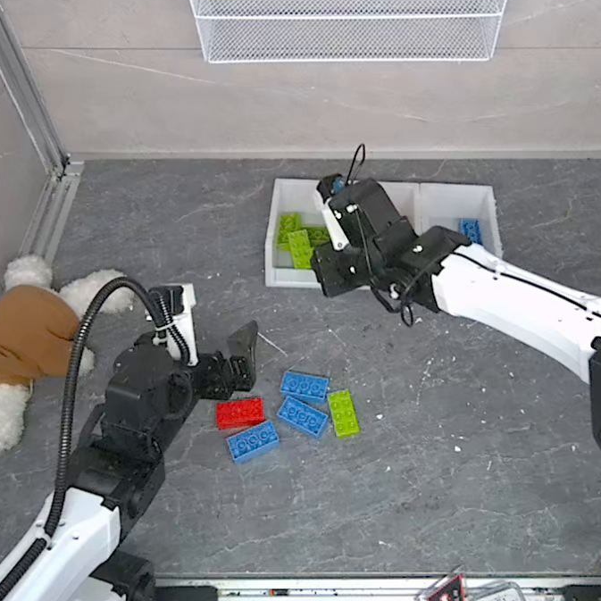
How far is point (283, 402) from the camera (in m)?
0.900
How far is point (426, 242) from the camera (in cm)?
68.2
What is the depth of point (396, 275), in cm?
67.0
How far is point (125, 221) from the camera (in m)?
1.139
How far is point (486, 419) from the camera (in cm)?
91.1
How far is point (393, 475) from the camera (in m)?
0.862
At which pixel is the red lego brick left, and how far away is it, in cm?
(230, 413), 89.3 cm
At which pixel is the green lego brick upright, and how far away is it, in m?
(345, 415), 0.904 m
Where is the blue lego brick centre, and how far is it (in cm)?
(296, 414), 89.2 cm
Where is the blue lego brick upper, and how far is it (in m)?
(315, 388), 0.918 m
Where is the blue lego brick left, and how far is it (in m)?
(244, 446), 0.872 m
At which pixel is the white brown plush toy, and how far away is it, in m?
(18, 346), 0.887 m
